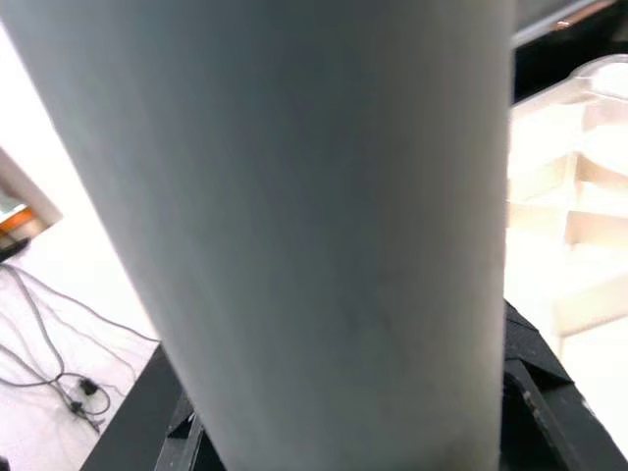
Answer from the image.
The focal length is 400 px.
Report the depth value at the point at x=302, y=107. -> 41 millimeters.
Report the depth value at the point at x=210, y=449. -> 63 millimeters.
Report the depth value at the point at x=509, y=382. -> 64 millimeters.
